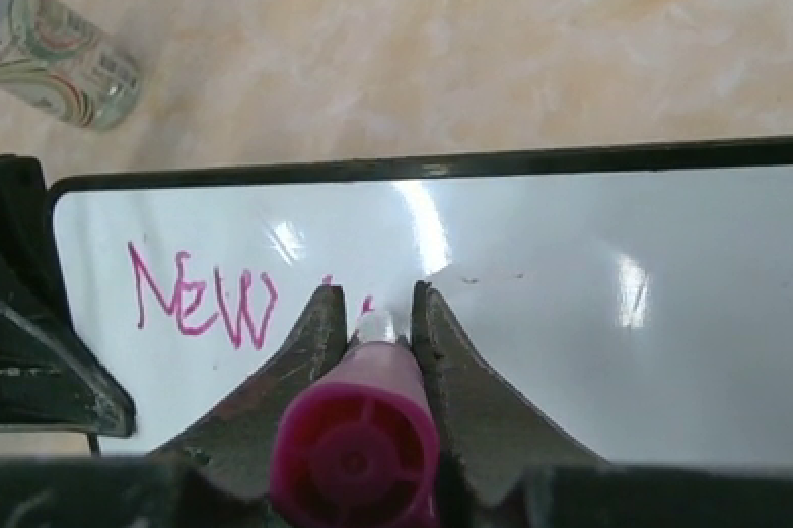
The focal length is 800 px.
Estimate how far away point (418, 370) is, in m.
0.098
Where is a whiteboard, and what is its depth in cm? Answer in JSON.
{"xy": [743, 315], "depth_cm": 16.8}
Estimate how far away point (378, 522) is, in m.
0.072
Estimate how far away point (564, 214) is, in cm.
18.3
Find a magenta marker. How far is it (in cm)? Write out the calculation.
Location: (355, 453)
Endpoints: (276, 438), (437, 438)
Span in pixels = 437 - 276 = 161 px
Actual span ~ 1.5 cm
Depth = focal length * actual span / span in pixels = 800 * 1.5 / 161 = 7.5 cm
